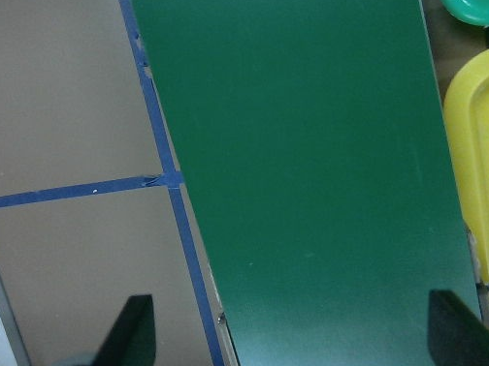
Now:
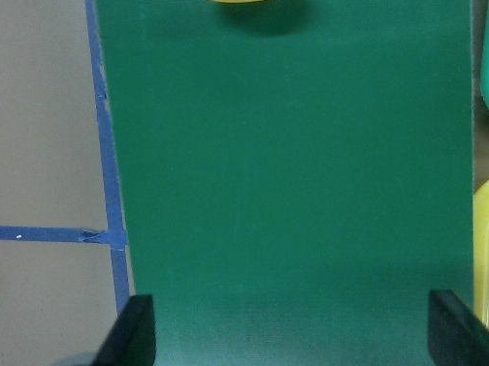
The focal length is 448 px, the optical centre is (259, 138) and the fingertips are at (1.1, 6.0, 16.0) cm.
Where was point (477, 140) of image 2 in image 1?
[452, 42]
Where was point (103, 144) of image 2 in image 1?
[148, 103]
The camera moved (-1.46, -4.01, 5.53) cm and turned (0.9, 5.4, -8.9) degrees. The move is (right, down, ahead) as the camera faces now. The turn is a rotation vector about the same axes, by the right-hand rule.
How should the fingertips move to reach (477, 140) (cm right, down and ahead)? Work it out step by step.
In image 1: (452, 42)
Lens distortion: small
Corrected for the turn = (452, 42) rotated by (-0.9, -5.4, 8.9) degrees = (415, 79)
Parallax in x = 415 − 477 = -62 px
Pixels from centre = 415 − 259 = 156 px
Depth = (focal length × move right − pixels from centre × move ahead) / parallax = (448 × (-1.46) − 156 × 5.53) / (-62) = (-654.08 − 862.68) / (-62) = -1516.76 / (-62) = 24.5 cm
Right of the camera = (x − centre x) × depth / focal length = (477 − 259) × 24.5 / 448 = 11.9 cm
Down from the camera = (y − centre y) × depth / focal length = (140 − 138) × 24.5 / 448 = 0.1 cm
From the fingertips = (right, down, depth) − fingertips = (11.9, 0.1, 24.5) − (1.1, 6.0, 16.0) = (10.8, -5.9, 8.5) cm
Would closing now pinch that exact spot? no
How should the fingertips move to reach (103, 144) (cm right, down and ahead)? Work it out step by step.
In image 1: (148, 103)
Lens distortion: small
Corrected for the turn = (148, 103) rotated by (-0.9, -5.4, 8.9) degrees = (109, 89)
Parallax in y = 89 − 144 = -55 px
Pixels from centre = 89 − 138 = -49 px
Depth = (focal length × move down − pixels from centre × move ahead) / parallax = (448 × (-4.01) − (-49) × 5.53) / (-55) = (-1796.48 − (-270.97)) / (-55) = -1525.51 / (-55) = 27.7 cm
Right of the camera = (x − centre x) × depth / focal length = (103 − 259) × 27.7 / 448 = -9.6 cm
Down from the camera = (y − centre y) × depth / focal length = (144 − 138) × 27.7 / 448 = 0.4 cm
From the fingertips = (right, down, depth) − fingertips = (-9.6, 0.4, 27.7) − (1.1, 6.0, 16.0) = (-10.7, -5.6, 11.7) cm
Would closing now pinch that exact spot? no
